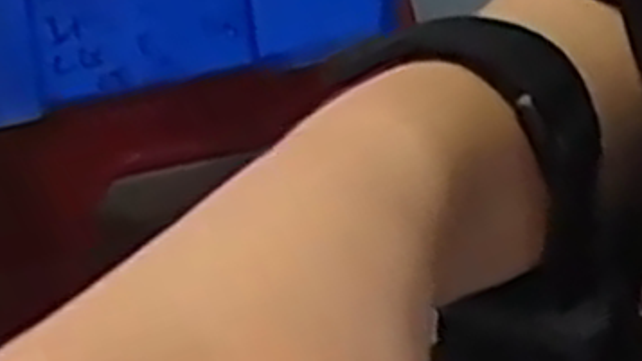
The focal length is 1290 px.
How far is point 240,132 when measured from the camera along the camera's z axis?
0.826 metres

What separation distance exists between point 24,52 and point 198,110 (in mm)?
128

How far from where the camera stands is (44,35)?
27.24 inches

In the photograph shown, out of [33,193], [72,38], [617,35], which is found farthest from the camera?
[33,193]

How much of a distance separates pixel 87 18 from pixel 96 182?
0.143 metres

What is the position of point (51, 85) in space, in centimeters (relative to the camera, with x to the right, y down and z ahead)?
(-14.5, -5.2, 72.4)

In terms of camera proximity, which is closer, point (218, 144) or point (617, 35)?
point (617, 35)

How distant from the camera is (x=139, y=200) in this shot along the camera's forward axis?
84.2 centimetres

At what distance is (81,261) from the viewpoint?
85.0 centimetres

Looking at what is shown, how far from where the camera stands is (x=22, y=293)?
2.747 feet

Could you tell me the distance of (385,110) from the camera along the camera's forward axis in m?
0.245

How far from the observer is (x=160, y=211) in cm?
85.7

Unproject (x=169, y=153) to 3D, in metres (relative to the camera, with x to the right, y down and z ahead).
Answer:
(-0.093, -0.017, 0.821)

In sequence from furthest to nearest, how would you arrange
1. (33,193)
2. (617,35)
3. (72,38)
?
(33,193) > (72,38) > (617,35)

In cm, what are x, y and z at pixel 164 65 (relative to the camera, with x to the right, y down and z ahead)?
(-8.7, -6.5, 73.7)

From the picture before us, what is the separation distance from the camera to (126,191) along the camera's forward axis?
83.0 cm

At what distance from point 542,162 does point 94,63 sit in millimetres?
508

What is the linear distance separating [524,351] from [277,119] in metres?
0.573

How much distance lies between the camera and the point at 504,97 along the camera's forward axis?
24.4cm

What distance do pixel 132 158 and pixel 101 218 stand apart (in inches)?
1.82

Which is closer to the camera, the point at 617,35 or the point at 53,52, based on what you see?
the point at 617,35

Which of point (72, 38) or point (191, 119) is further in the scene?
point (191, 119)

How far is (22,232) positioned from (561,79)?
1.977 ft
